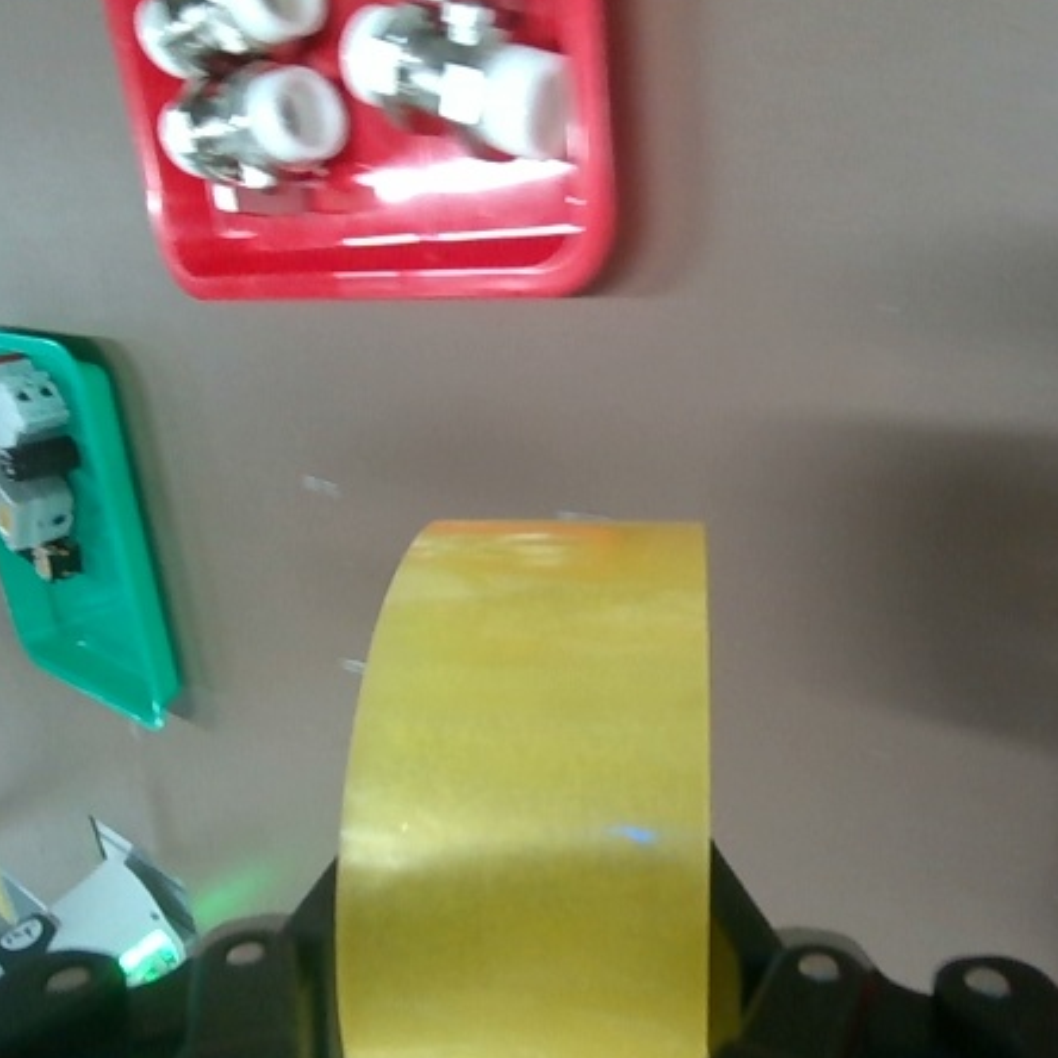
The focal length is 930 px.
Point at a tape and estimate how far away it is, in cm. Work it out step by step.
Pixel: (523, 906)
Edges: (344, 814), (708, 814)
Size in pixels = 708 − 344 = 364 px
True size ≈ 5.4 cm
Depth = focal length × true size / size in pixels = 930 × 5.4 / 364 = 13.8 cm
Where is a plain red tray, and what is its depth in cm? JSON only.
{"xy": [418, 220], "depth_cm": 45.8}
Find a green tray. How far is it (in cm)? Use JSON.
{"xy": [94, 625], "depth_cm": 86.3}
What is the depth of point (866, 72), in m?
0.315
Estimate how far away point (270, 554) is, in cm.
64.3
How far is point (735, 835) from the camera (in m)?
0.466
